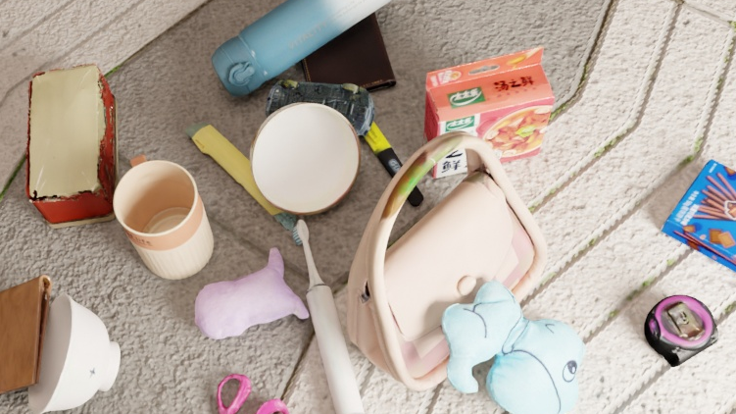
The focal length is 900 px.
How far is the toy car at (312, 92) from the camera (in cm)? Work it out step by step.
Opposite edges: (269, 91), (374, 115)
Actual span ~ 11.6 cm
Apparent span = sqrt((374 - 269)**2 + (115 - 91)**2) = 108 px
Distance from the camera = focal length * actual span / apparent span = 900 * 11.6 / 108 = 96.7 cm
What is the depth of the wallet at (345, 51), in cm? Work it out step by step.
Opposite edges: (303, 75), (386, 48)
Actual span ~ 9.8 cm
Apparent span = sqrt((386 - 303)**2 + (75 - 48)**2) = 87 px
Distance from the camera = focal length * actual span / apparent span = 900 * 9.8 / 87 = 101.4 cm
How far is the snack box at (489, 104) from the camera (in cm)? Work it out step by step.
Opposite edges: (423, 129), (555, 100)
Actual span ~ 13.3 cm
Apparent span = sqrt((555 - 423)**2 + (129 - 100)**2) = 135 px
Distance from the camera = focal length * actual span / apparent span = 900 * 13.3 / 135 = 88.7 cm
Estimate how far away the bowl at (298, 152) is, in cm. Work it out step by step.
Opposite edges: (304, 102), (304, 216)
Actual span ~ 11.7 cm
Apparent span = 216 - 102 = 114 px
Distance from the camera = focal length * actual span / apparent span = 900 * 11.7 / 114 = 92.4 cm
